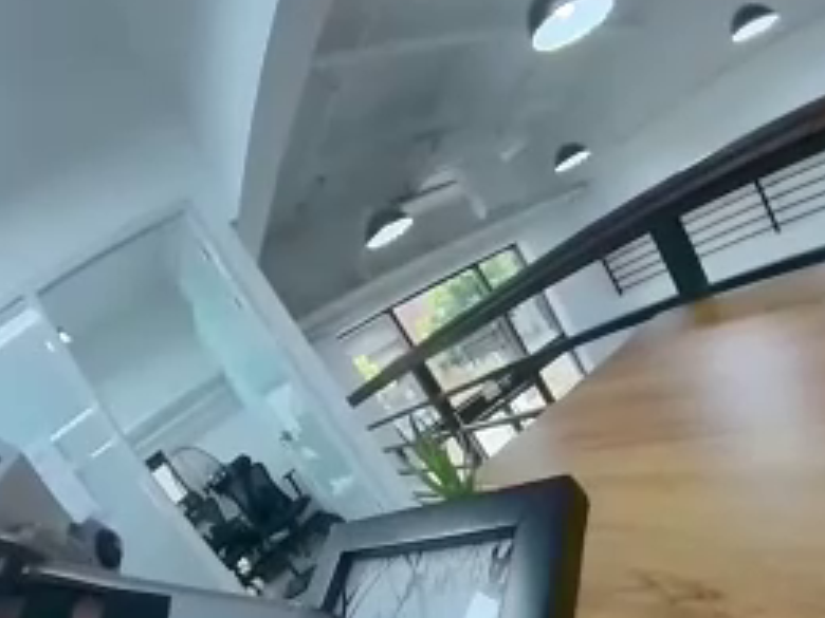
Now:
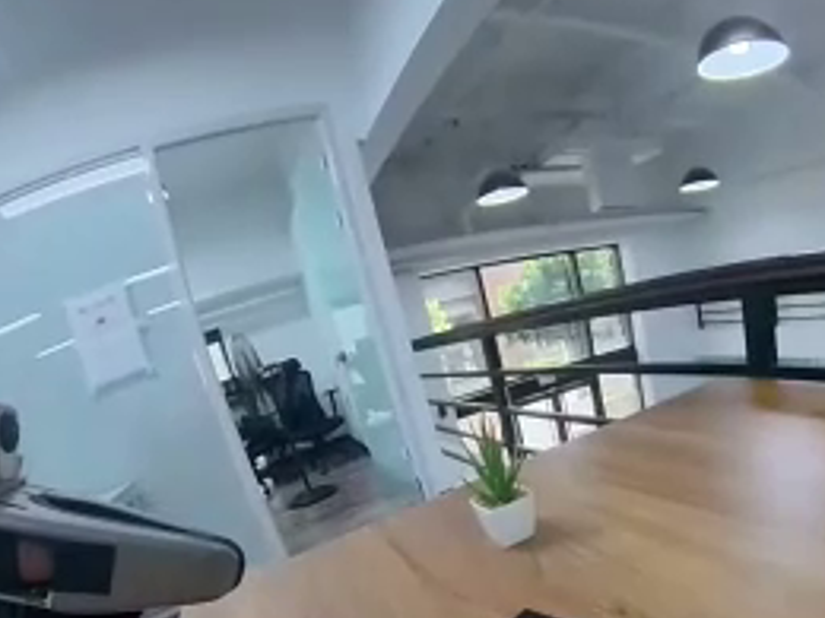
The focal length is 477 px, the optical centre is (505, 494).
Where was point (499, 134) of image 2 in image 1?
[368, 176]
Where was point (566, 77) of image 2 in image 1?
[412, 100]
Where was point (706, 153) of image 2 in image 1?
[569, 128]
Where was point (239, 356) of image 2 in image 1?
[188, 468]
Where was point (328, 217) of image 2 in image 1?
[227, 305]
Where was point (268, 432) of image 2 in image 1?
[240, 535]
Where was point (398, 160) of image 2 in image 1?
[278, 232]
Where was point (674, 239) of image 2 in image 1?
[566, 219]
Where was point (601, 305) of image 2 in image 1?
[512, 294]
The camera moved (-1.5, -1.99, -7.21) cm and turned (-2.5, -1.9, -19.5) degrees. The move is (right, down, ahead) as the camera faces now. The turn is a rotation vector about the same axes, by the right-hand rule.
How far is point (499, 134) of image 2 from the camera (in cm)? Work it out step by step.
Same point in image 1: (368, 176)
Lens distortion: too large to triangulate
Depth ≈ 440.5 cm
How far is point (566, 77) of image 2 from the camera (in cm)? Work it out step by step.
Same point in image 1: (412, 100)
Lens distortion: too large to triangulate
Depth ≈ 366.6 cm
